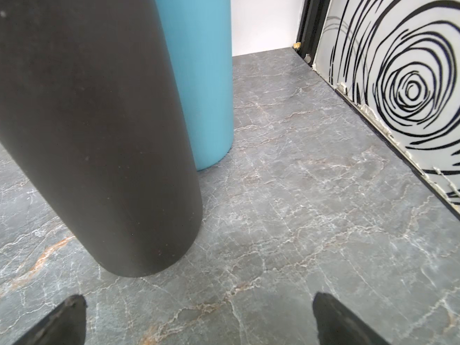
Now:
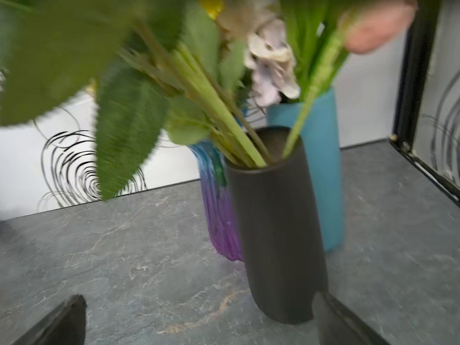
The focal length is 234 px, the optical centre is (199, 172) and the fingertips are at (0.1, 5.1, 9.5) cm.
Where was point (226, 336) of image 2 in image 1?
[34, 312]
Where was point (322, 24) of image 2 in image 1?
out of view
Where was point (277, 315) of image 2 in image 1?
[121, 265]
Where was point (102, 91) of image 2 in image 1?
out of view
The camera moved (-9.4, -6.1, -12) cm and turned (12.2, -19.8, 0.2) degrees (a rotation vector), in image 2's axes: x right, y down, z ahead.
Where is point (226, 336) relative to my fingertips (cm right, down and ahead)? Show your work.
Match in image 1: (34, 312)
Lens distortion: small
Corrected for the turn = (34, 312) rotated by (-12.2, 19.8, -0.2) degrees = (120, 358)
Parallax in x = 120 - 226 = -106 px
Pixels from centre = 120 - 199 = -79 px
Depth = (focal length * move right - pixels from centre * move ahead) / parallax = (234 * (-9.4) - (-79) * (-12)) / (-106) = (-2199.6 - 948) / (-106) = -3147.6 / (-106) = 29.7 cm
Right of the camera ~ 3.4 cm
Down from the camera ~ 19.5 cm
From the fingertips = (right, down, depth) - fingertips = (3.4, 19.5, 29.7) - (0.1, 5.1, 9.5) = (3.3, 14.4, 20.2) cm
Is that point where the fingertips would close? no
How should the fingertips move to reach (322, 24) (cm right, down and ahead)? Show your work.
Match in image 1: out of view, so can't triangulate
Depth by eye ~ 18.4 cm
Right of the camera ~ 9.7 cm
Down from the camera ~ -10.8 cm
From the fingertips = (right, down, depth) - fingertips = (9.7, -10.8, 18.4) - (0.1, 5.1, 9.5) = (9.6, -15.9, 8.9) cm
Is that point where the fingertips would close? no
